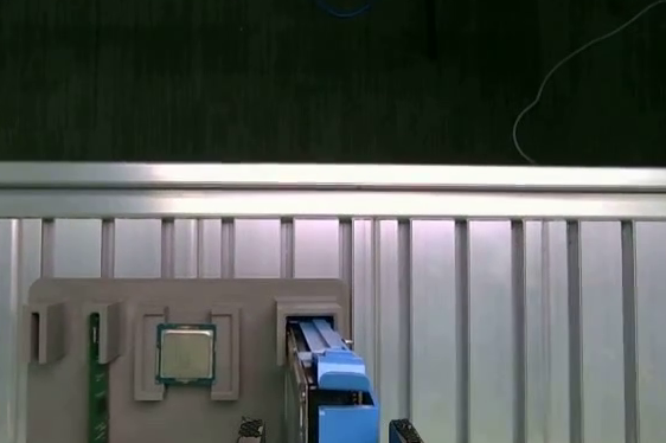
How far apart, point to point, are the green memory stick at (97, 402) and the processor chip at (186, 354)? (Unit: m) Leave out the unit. 0.059
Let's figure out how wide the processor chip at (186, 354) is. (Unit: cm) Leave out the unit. 3.5
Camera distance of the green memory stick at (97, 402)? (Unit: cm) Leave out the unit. 27.9
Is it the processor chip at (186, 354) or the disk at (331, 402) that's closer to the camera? disk
